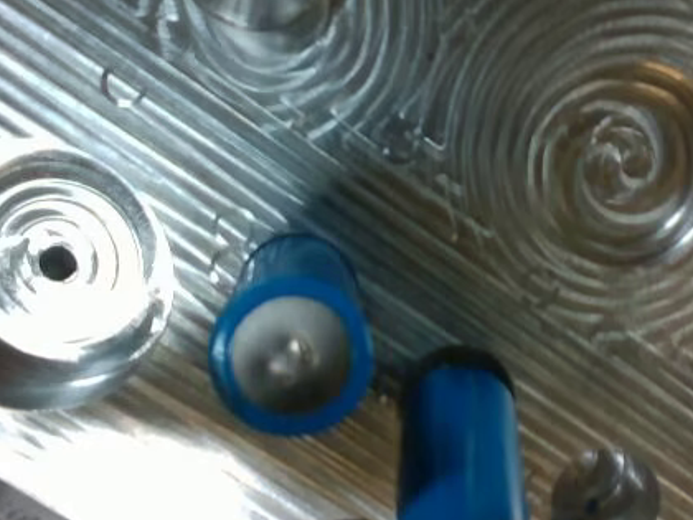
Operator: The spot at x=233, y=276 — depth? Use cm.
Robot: 15.3 cm
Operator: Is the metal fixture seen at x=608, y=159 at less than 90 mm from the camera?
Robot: no
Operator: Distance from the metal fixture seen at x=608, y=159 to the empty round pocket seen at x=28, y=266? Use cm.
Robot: 8.9 cm
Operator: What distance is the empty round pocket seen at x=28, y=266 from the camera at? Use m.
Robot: 0.153 m
